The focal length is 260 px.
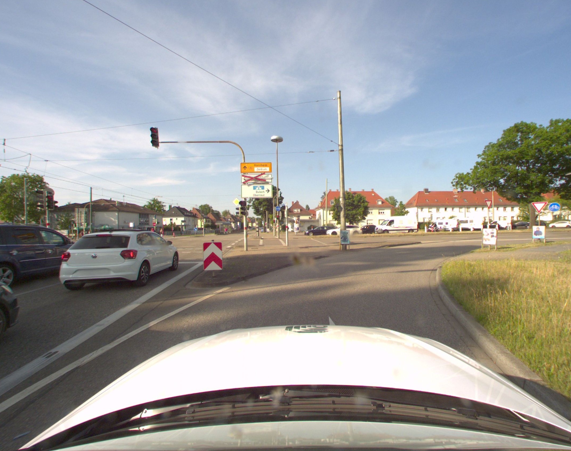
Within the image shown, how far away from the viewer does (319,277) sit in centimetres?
762

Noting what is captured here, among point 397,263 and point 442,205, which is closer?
point 397,263

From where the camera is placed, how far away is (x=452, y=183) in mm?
37374

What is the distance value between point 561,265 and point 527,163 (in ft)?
116

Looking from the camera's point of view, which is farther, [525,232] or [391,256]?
[525,232]

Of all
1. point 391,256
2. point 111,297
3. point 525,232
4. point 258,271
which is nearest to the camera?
point 111,297

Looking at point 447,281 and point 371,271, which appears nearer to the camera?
point 447,281

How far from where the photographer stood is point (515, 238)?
75.7ft

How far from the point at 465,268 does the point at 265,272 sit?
601 centimetres

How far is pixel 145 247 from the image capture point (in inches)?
287

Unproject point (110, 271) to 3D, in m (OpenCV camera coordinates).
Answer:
(-4.05, 1.08, 6.36)

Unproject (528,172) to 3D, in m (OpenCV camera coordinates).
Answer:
(31.59, -6.79, 31.52)

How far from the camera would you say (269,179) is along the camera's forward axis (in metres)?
16.4

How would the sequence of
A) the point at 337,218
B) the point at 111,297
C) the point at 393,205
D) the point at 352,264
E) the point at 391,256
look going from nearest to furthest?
the point at 111,297 → the point at 352,264 → the point at 391,256 → the point at 337,218 → the point at 393,205

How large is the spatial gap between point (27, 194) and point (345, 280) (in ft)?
261

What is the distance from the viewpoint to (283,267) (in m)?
9.61

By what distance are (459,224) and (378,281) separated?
53.5 meters

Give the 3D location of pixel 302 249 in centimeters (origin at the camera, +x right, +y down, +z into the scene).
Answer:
(117, 155, 1697)

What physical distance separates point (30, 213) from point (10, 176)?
856 cm

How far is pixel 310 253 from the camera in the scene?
14.4 metres

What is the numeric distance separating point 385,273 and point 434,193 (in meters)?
80.5

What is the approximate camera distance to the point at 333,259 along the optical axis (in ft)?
38.4

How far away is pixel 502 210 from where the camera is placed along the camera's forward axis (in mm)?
72877
